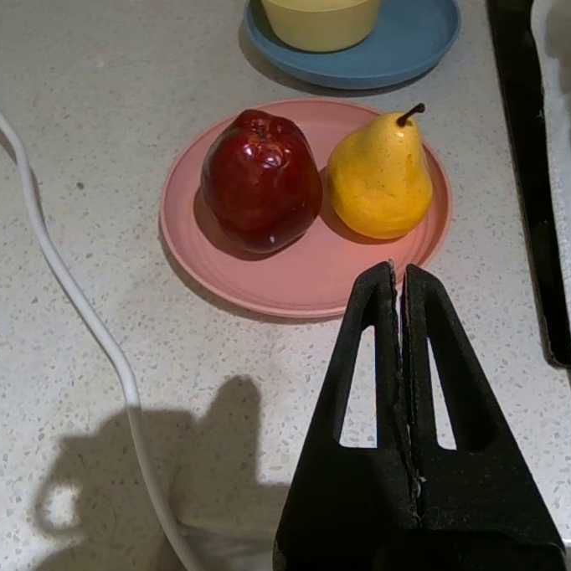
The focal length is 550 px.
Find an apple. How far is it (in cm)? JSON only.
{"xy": [260, 185], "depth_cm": 31.9}
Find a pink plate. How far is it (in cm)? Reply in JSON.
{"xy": [290, 283], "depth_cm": 36.2}
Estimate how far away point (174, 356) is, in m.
0.34
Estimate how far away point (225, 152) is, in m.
0.32
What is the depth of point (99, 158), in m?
0.43
